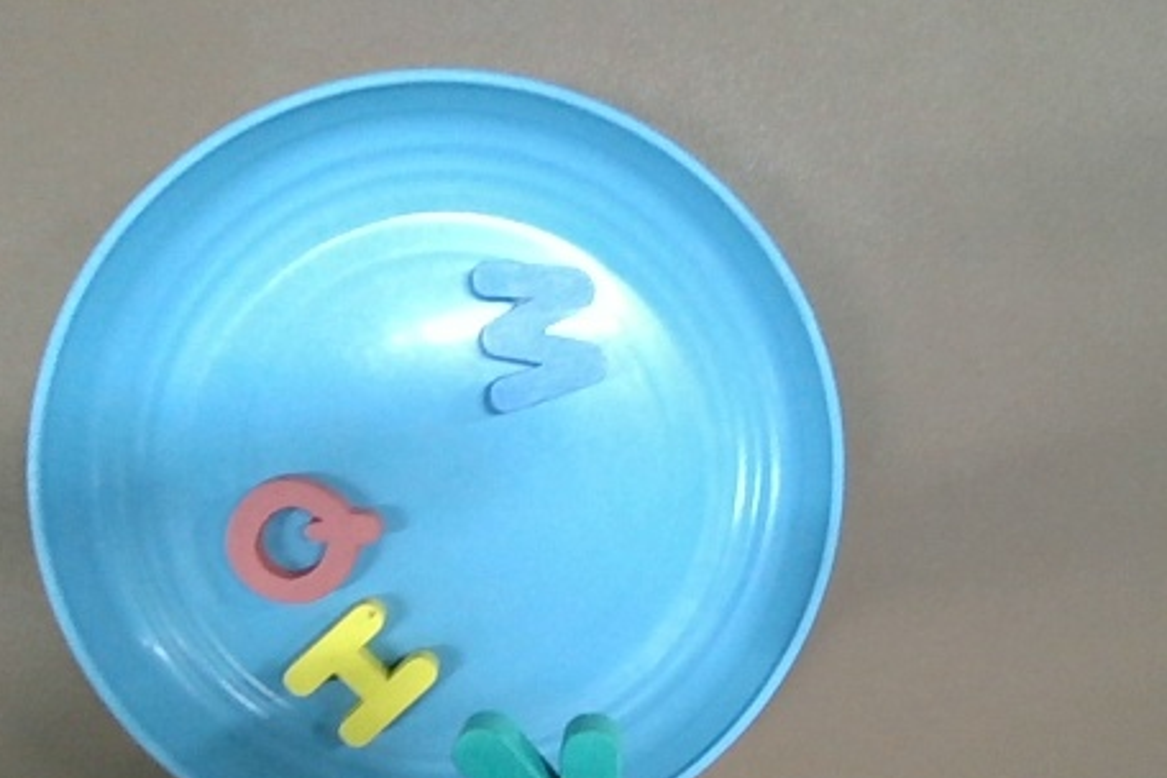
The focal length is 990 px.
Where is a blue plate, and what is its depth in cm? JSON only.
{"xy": [610, 546], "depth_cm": 27.0}
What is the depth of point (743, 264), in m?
0.25
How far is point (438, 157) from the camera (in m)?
0.24
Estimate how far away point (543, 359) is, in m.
0.26
